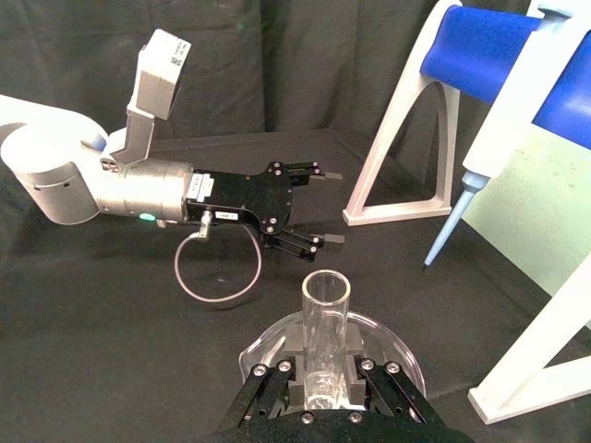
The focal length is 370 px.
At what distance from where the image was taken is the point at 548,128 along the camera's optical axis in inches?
10.50

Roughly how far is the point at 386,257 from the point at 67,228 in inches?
16.49

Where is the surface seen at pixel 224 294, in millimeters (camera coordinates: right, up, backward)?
(-76, -79, -394)

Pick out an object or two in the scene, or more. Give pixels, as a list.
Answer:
- beaker (400, 358)
- test tube (325, 318)

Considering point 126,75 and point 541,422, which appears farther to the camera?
point 126,75

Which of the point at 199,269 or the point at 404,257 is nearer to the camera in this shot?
the point at 199,269

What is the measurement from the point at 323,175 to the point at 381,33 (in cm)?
46.7

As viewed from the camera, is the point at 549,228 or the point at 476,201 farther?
the point at 476,201

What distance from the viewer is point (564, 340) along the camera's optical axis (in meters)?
0.246

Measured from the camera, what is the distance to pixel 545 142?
692 mm

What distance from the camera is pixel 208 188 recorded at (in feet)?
1.121

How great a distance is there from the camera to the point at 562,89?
0.256m

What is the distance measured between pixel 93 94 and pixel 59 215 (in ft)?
1.373

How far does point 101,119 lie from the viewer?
27.02 inches

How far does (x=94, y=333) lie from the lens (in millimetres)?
346

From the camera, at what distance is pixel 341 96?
2.538ft

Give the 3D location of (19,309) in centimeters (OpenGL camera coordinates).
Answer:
(-27.9, -8.9, -36.5)

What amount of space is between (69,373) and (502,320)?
1.407 ft
